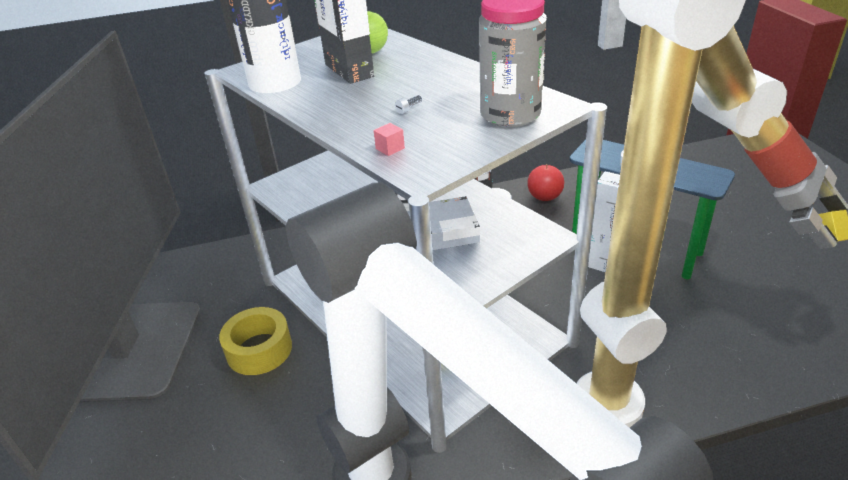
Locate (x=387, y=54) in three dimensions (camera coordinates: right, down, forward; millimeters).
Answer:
(-56, -286, 996)

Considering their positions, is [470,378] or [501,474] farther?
[501,474]

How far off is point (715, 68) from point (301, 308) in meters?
0.779

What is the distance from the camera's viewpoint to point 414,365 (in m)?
1.041

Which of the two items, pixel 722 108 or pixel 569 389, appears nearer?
pixel 569 389

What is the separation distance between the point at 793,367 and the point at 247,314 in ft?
2.901

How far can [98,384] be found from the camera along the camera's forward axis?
41.44 inches

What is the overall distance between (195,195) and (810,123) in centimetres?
239.8

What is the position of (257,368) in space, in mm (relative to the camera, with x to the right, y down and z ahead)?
(-271, 209, 1052)

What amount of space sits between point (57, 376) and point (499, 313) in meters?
0.680

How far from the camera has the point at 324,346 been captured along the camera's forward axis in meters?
1.101

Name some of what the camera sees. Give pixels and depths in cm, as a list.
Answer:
- bolt (405, 105): 81.9 cm
- jar (511, 61): 72.7 cm

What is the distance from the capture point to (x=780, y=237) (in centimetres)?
125.2

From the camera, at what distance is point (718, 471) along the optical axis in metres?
1.617

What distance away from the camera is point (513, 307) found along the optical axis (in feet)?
3.716

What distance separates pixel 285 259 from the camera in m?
1.299

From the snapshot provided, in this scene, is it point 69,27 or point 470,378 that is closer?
point 470,378

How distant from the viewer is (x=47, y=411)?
33.93 inches
